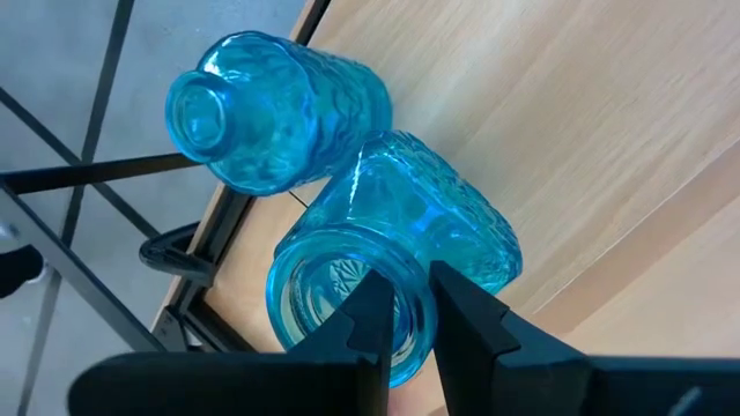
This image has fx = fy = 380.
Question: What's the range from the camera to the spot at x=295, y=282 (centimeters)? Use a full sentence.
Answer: In this image, the depth of the spot at x=295, y=282 is roughly 10.3 cm.

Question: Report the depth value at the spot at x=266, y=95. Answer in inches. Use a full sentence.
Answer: The depth of the spot at x=266, y=95 is 5.1 in.

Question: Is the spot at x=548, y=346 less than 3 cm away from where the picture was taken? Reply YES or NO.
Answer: NO

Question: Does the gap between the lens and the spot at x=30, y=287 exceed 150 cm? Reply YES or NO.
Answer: YES

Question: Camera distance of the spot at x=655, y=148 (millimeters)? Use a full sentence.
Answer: The camera is separated from the spot at x=655, y=148 by 172 mm.

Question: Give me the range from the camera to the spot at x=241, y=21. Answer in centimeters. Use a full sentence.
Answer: The spot at x=241, y=21 lies at roughly 117.6 cm from the camera.

